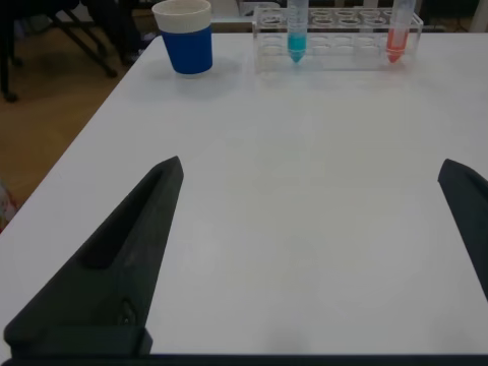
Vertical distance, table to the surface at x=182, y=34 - 6.6 cm
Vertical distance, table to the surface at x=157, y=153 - 0.0 cm
